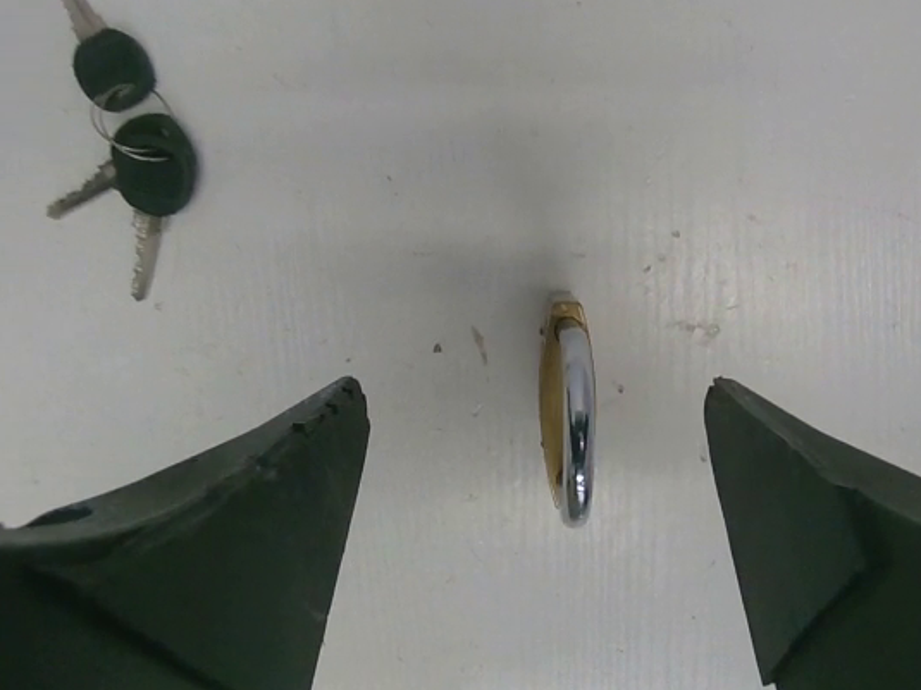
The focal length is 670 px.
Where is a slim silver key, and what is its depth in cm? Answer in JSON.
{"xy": [104, 178], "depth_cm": 25.3}
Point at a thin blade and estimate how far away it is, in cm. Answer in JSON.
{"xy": [88, 23], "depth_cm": 24.7}
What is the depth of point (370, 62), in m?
0.249
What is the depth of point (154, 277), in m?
0.257
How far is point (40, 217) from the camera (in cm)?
25.5
